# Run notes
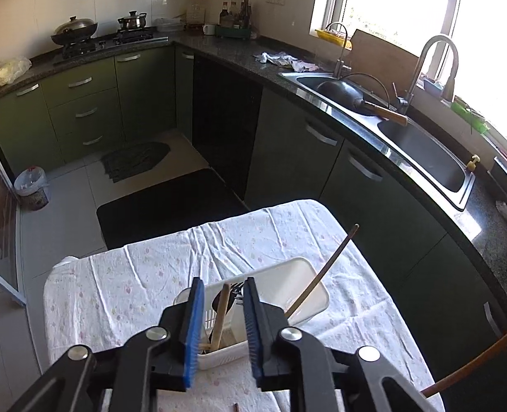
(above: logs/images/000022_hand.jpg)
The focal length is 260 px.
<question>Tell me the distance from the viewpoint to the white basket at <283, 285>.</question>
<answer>around 9.9 in</answer>
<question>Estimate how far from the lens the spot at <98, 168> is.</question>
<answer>around 60.7 in</answer>
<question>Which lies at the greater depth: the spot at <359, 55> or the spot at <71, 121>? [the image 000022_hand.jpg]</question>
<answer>the spot at <71, 121></answer>
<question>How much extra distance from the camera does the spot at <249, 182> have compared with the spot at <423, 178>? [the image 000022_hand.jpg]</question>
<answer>around 27.3 in</answer>
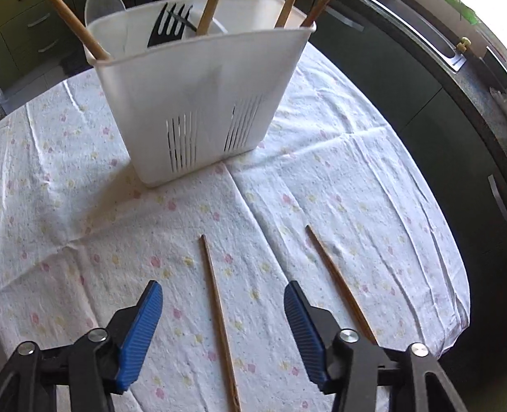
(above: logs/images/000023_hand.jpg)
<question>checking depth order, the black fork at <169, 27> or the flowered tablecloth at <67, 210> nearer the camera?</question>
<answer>the black fork</answer>
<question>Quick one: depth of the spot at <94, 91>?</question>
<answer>around 10.5 in</answer>
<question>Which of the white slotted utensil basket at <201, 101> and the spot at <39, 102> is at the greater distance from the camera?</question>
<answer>the spot at <39, 102></answer>
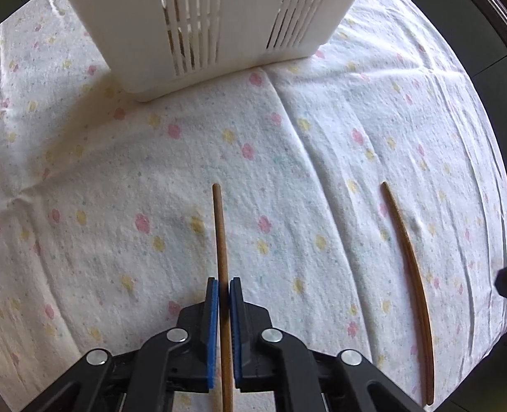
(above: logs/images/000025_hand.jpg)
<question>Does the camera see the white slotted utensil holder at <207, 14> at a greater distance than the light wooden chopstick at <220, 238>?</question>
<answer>no</answer>
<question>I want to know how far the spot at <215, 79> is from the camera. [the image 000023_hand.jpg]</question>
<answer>around 5.7 in</answer>
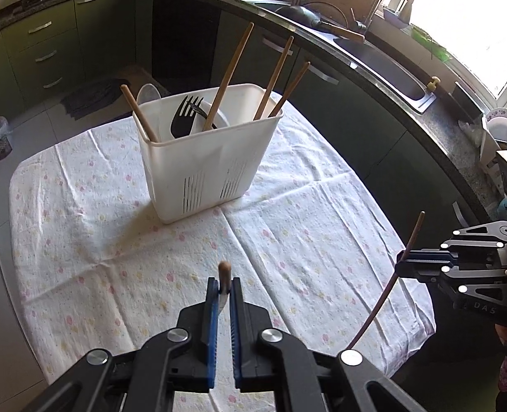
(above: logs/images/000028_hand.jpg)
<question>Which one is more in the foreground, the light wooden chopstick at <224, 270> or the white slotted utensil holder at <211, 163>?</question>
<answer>the light wooden chopstick</answer>
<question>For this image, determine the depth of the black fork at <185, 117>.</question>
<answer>around 9.9 in</answer>
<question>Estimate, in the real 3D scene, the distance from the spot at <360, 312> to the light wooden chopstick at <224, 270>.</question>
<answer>around 11.5 in</answer>
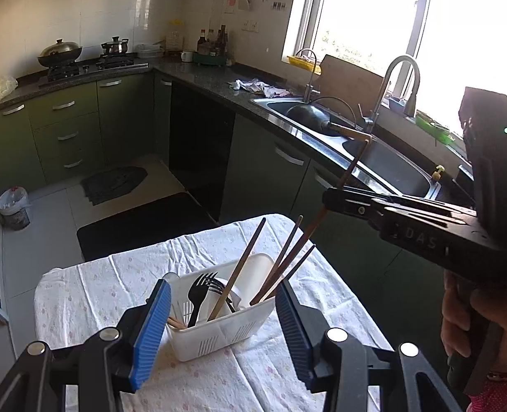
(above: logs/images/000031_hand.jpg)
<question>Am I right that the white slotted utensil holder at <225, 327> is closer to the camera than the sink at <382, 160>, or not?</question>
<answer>yes</answer>
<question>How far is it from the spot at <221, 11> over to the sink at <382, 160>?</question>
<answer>around 61.6 in</answer>
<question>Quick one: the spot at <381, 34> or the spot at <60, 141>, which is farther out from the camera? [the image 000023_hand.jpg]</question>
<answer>the spot at <381, 34></answer>
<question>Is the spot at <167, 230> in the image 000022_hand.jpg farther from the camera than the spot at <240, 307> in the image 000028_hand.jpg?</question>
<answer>yes</answer>
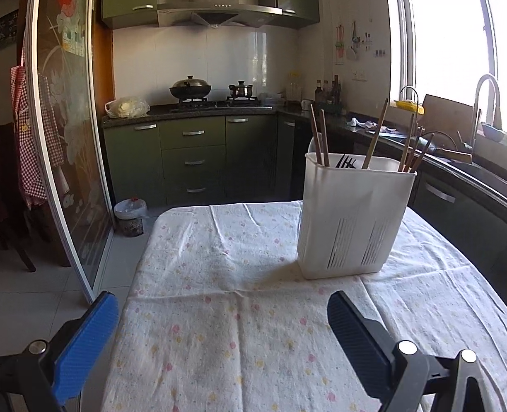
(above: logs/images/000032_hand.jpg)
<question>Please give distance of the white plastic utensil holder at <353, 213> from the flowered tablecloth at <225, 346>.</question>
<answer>around 8.1 in</answer>
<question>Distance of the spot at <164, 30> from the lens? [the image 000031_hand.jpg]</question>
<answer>around 68.3 in</answer>
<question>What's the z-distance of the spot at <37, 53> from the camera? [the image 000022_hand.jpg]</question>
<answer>around 42.6 in</answer>
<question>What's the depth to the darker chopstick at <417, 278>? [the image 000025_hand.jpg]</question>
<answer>around 6.0 in</answer>
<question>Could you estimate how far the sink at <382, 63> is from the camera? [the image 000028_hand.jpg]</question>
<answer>around 33.5 in</answer>
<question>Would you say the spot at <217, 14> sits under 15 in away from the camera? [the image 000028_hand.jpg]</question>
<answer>no</answer>
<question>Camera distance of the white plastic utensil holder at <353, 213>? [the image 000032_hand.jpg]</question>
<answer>around 11.3 in</answer>
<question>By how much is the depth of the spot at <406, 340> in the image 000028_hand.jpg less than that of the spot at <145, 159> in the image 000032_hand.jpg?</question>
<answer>53.4 in</answer>
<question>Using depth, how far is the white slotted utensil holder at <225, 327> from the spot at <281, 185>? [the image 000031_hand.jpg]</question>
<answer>around 29.0 in</answer>
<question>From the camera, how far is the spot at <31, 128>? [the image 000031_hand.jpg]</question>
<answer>around 41.7 in</answer>
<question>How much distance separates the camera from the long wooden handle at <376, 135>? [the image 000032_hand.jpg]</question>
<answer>around 11.1 in</answer>
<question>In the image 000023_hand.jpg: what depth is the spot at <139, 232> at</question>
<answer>around 8.6 in</answer>
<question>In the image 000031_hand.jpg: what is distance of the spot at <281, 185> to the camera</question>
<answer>around 37.7 in</answer>
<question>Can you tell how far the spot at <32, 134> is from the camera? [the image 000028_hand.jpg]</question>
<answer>around 44.7 in</answer>
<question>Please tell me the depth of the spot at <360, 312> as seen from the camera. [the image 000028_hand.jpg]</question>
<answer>around 13.0 in</answer>
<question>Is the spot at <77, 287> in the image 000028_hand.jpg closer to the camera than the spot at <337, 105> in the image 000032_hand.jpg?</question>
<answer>yes</answer>
